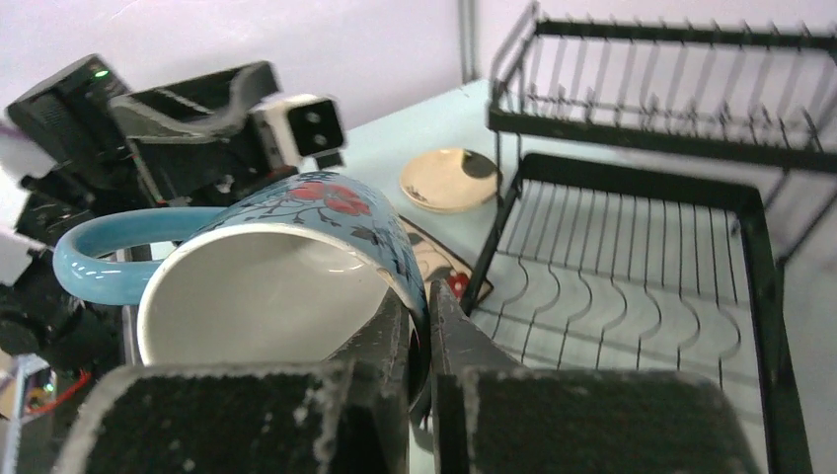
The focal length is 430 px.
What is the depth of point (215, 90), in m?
0.261
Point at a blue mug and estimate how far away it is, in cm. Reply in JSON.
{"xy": [288, 261], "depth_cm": 16.2}
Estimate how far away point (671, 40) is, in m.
0.422
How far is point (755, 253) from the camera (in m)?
0.461
